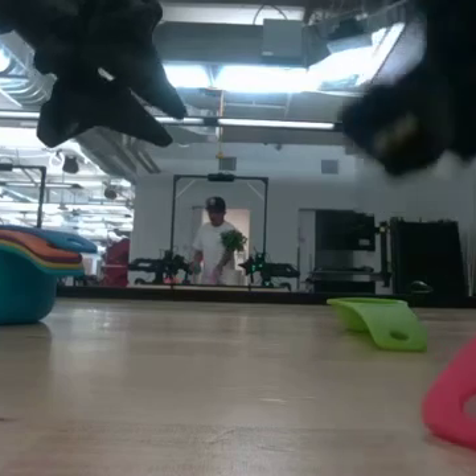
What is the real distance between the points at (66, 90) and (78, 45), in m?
0.035
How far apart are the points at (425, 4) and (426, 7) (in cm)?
0.2
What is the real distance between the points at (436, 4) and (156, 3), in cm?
21.8
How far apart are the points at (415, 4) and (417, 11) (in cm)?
0.3
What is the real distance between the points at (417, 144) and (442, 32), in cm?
6.7
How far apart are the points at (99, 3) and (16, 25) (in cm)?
6.8
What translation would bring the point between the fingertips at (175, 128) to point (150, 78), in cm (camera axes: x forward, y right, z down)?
-2.5, -1.2, -2.8
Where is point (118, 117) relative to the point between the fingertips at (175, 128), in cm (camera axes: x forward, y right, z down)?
-0.1, -4.2, -0.9
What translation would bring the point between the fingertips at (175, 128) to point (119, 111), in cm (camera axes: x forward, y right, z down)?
0.3, -4.2, -1.4
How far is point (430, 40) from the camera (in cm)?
23.5
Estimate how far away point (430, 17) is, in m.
0.232
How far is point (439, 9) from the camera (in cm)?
22.7
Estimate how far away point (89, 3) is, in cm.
27.5
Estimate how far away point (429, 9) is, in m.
0.228
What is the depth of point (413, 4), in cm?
22.8
